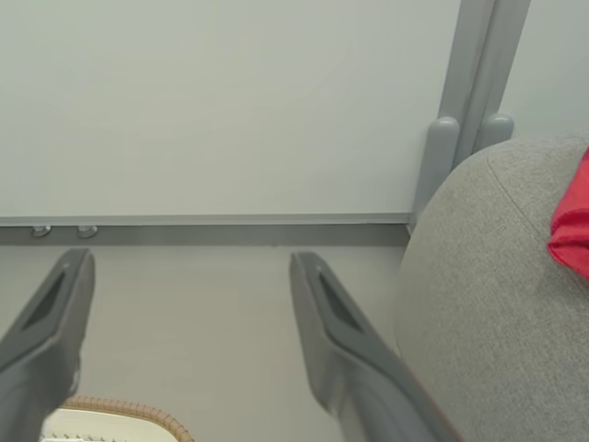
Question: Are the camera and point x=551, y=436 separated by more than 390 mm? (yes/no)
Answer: no

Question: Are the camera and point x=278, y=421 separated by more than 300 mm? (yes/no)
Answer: yes

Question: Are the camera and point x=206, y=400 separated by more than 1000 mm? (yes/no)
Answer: no

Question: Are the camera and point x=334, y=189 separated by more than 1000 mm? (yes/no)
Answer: no

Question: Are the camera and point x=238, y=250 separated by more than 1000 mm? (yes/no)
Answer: no

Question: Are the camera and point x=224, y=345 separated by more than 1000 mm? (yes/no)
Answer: no

